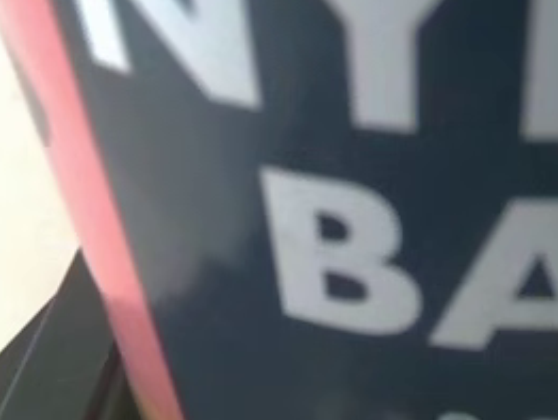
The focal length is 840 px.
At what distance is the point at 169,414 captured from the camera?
0.059 m

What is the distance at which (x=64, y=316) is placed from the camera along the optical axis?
6.8cm

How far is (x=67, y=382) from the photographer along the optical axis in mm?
64

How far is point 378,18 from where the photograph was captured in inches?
1.53

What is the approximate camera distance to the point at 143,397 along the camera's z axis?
2.39 inches
